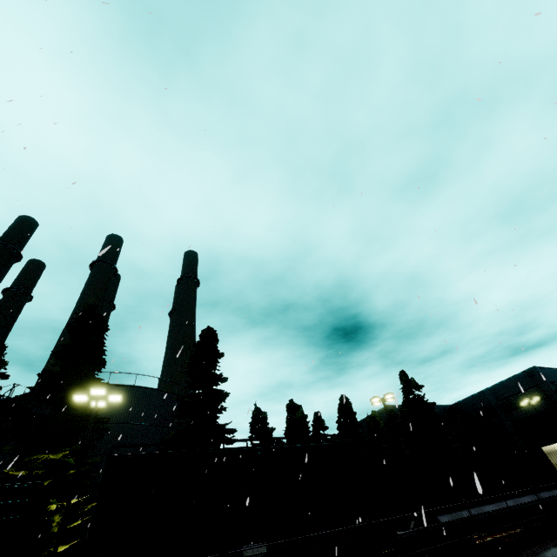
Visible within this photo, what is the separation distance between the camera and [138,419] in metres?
23.3

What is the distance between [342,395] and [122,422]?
2964cm

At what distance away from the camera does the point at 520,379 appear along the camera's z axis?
4412 cm

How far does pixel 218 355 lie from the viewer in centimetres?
2586

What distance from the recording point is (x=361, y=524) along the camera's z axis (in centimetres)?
1012

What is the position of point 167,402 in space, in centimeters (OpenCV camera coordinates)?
(-1033, 1154, 2592)

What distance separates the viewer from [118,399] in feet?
56.7

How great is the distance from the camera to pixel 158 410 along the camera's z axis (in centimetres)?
2488

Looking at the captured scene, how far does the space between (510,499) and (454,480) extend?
3.68 m

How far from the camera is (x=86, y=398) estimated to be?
54.3 ft

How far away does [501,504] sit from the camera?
14.3m

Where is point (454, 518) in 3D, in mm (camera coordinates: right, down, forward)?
(8113, 11037, 12820)

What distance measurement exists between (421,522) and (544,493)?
9.63m

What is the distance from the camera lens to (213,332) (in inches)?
1043

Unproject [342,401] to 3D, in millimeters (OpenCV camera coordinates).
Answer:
(9245, 17798, 40250)

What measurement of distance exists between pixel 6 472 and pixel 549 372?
64.5 meters

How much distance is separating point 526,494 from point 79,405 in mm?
28239

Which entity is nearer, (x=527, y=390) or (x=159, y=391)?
(x=159, y=391)

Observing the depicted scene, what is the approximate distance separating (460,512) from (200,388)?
59.9ft

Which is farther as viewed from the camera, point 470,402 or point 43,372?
point 470,402

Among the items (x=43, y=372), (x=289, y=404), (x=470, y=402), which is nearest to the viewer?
(x=43, y=372)

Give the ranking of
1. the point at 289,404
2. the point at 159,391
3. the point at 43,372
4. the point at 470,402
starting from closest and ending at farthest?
the point at 43,372 < the point at 159,391 < the point at 289,404 < the point at 470,402

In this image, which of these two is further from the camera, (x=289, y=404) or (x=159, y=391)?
(x=289, y=404)
